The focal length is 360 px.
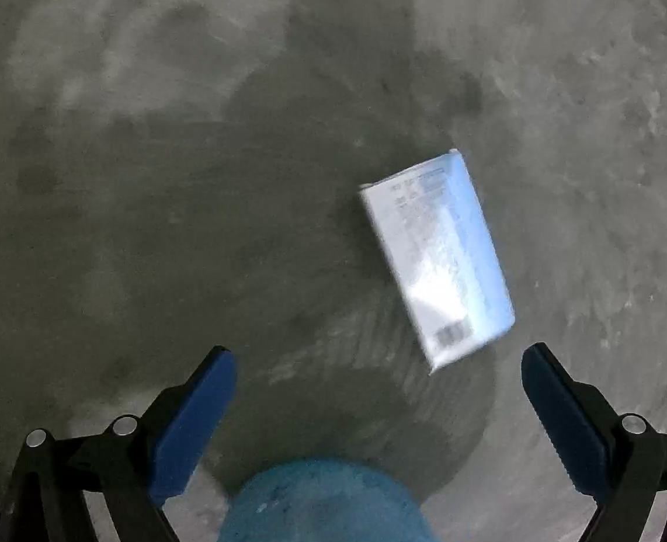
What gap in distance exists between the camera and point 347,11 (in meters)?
0.175

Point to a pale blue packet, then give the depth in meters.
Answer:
(438, 271), 0.181 meters

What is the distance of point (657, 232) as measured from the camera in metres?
0.221

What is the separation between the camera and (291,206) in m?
0.194

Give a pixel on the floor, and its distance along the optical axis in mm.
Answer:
(138, 160), 181 mm

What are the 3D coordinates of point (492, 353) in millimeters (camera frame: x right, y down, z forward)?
(105, 57, 221)

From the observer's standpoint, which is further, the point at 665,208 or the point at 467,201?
the point at 665,208

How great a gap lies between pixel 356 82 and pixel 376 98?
15 mm

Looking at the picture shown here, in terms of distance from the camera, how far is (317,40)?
177 mm

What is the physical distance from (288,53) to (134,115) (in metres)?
0.098

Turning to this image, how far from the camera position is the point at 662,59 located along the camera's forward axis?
7.58 inches

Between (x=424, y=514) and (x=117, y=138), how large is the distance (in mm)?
351

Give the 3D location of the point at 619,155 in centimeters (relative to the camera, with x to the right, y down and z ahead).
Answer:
(22.1, -9.0, 20.5)

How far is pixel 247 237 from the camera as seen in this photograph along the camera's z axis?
19.4 centimetres

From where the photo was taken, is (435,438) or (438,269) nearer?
(438,269)

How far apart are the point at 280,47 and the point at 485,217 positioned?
160 mm

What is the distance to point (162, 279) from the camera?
0.194m

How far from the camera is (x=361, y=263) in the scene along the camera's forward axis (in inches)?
7.96
